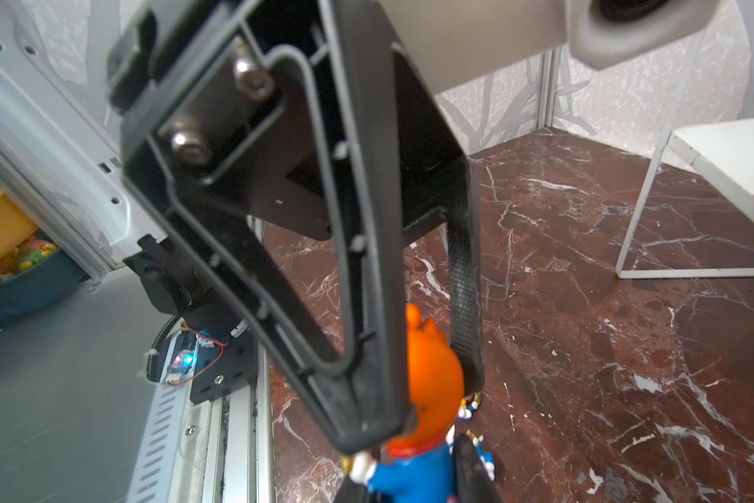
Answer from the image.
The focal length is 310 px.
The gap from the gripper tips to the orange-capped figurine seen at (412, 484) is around 1 inch.
